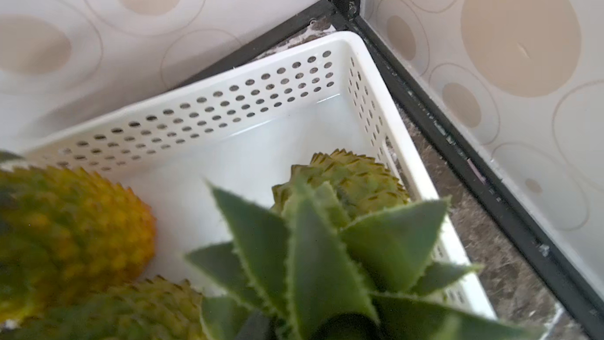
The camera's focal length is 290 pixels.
(1) does the gripper need to shift left to line up with the white basket located at 226,131
Solution: yes
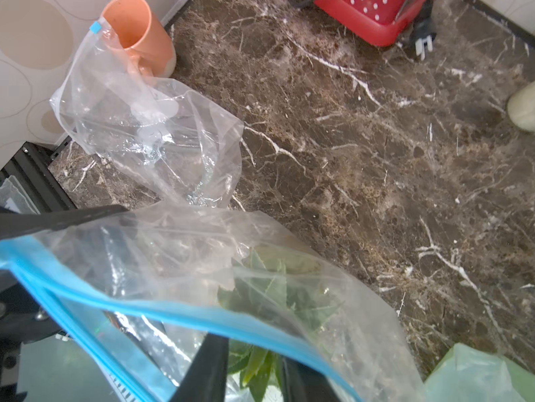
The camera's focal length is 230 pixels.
(2) does the gripper need to shift left to line up with the blue zip strip located at 10,254
Solution: yes
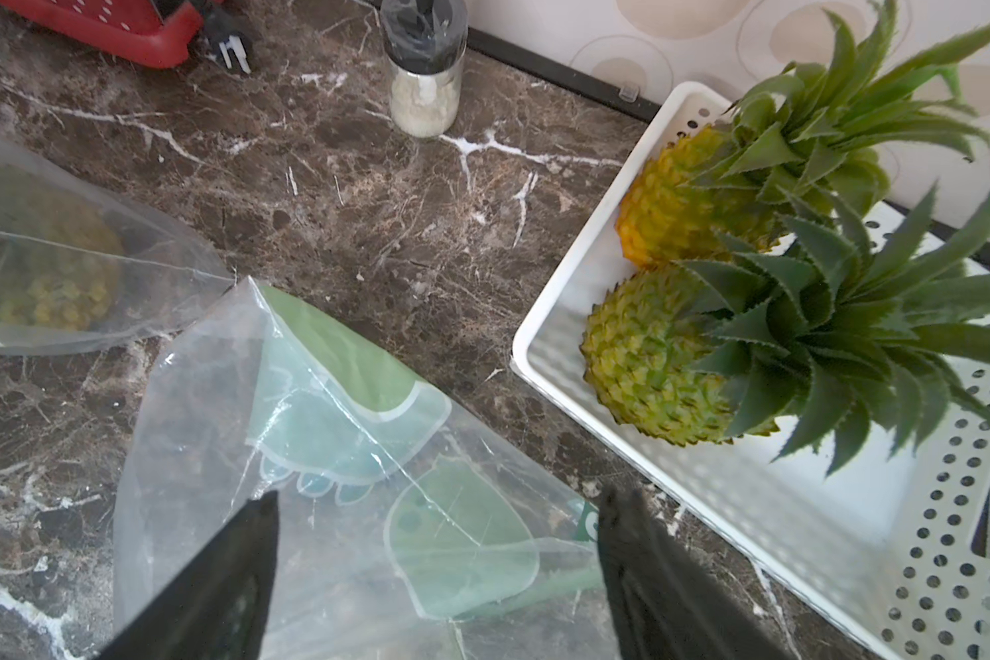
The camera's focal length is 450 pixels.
(3) does the gripper need to shift left to line up with the pineapple located at 805,130
Solution: no
